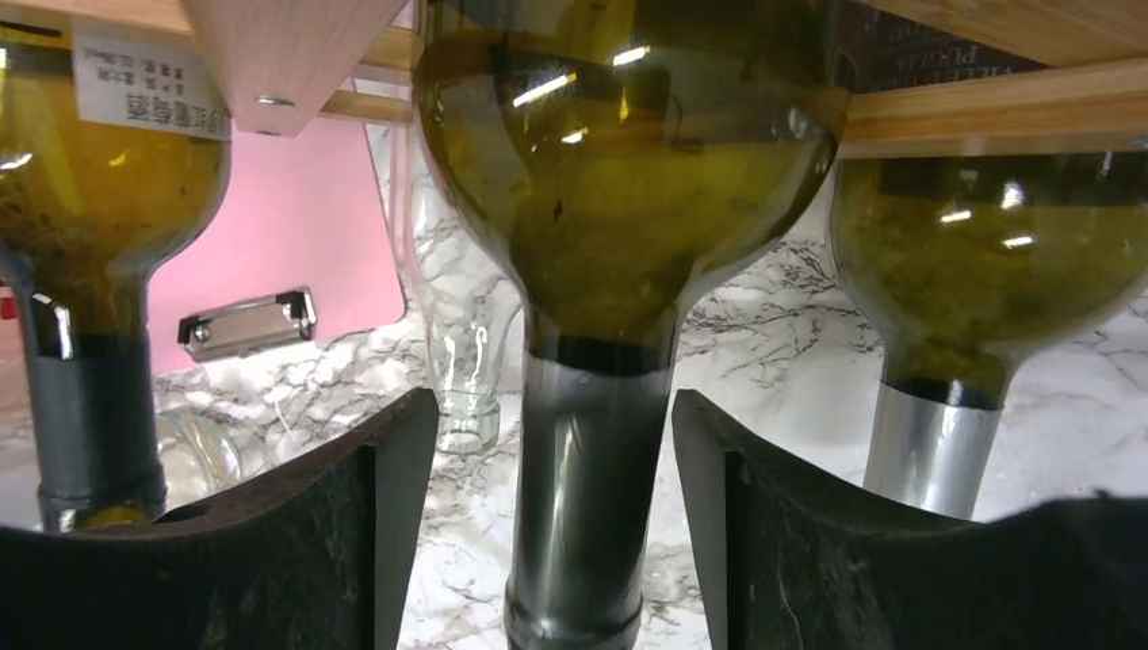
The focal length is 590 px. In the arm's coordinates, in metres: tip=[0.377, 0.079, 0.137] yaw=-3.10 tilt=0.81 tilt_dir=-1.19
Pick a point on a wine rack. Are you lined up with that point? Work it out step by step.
Wine rack: at (284, 48)
Going straight down, the gripper lands at: (658, 339)
Error right in the picture ≈ -0.021 m
Error up in the picture ≈ 0.070 m
Picture right, in the arm's axes = (cos(yaw), sin(yaw)) = (cos(-3.10), sin(-3.10)) = (-0.999, -0.042)
Picture up, in the arm's axes = (-sin(yaw), cos(yaw)) = (0.042, -0.999)
Move = error right · picture right + error up · picture up = -0.021 · (-0.999, -0.042) + 0.070 · (0.042, -0.999) = (0.024, -0.069) m
New position = tip + move = (0.377, 0.079) + (0.024, -0.069) = (0.401, 0.010) m
Length of the move = √(0.024² + (-0.069)²) = 0.073 m
Lined up (within 0.02 m)? 0.073 ≥ 0.02, so no
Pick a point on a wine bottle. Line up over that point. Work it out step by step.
Wine bottle: at (113, 186)
Going straight down, the gripper lands at: (658, 339)
Error right in the picture ≈ -0.099 m
Error up in the picture ≈ 0.055 m
Picture right, in the arm's axes = (cos(yaw), sin(yaw)) = (cos(-3.10), sin(-3.10)) = (-0.999, -0.042)
Picture up, in the arm's axes = (-sin(yaw), cos(yaw)) = (0.042, -0.999)
Move = error right · picture right + error up · picture up = -0.099 · (-0.999, -0.042) + 0.055 · (0.042, -0.999) = (0.101, -0.051) m
New position = tip + move = (0.377, 0.079) + (0.101, -0.051) = (0.478, 0.028) m
Length of the move = √(0.101² + (-0.051)²) = 0.113 m
Lined up before moving (within 0.02 m)? 0.113 ≥ 0.02, so no
